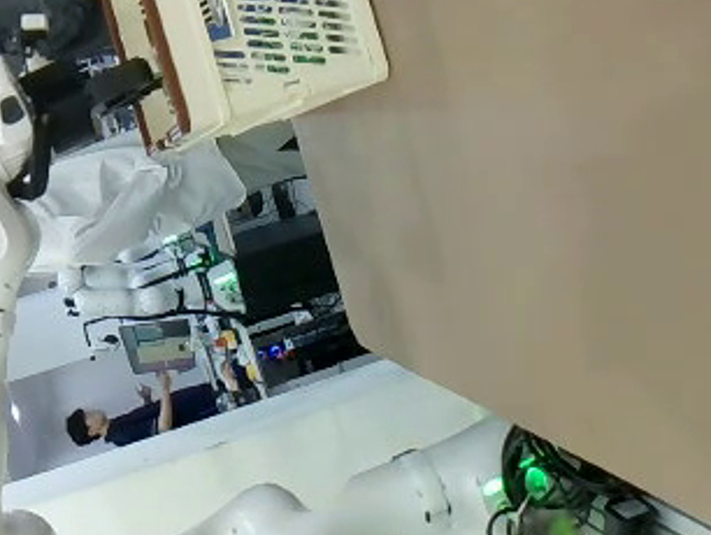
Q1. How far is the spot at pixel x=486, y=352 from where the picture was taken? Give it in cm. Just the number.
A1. 76.9

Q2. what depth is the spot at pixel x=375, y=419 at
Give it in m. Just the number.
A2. 1.365

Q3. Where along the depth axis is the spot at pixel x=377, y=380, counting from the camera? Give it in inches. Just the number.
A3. 54.5

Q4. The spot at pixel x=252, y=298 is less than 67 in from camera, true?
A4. no

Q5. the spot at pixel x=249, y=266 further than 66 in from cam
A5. yes

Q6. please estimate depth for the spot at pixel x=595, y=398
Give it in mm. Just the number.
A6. 599

